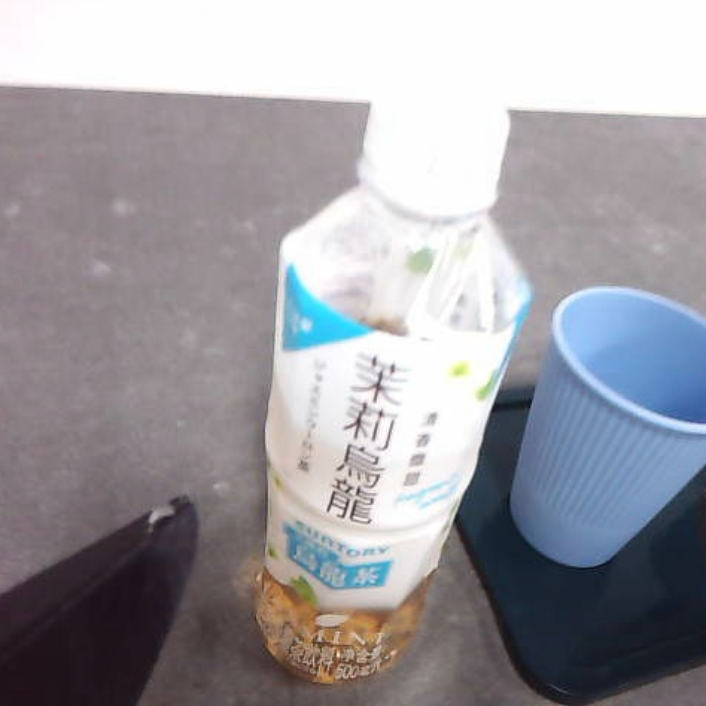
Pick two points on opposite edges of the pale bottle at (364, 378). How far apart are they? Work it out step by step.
Real size: about 5.9 cm
Edge pixels: (272, 371), (498, 389)
Size in the image = sqrt((498 - 272)^2 + (389 - 371)^2) = 227 px
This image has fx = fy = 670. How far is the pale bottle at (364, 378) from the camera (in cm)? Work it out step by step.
Depth = focal length * real size / size in the image = 670 * 5.9 / 227 = 17.4 cm
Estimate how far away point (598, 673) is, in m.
0.28
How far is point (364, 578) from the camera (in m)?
0.21
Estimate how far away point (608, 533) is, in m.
0.29
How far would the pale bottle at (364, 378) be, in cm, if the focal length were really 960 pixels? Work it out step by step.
Depth = focal length * real size / size in the image = 960 * 5.9 / 227 = 25.0 cm
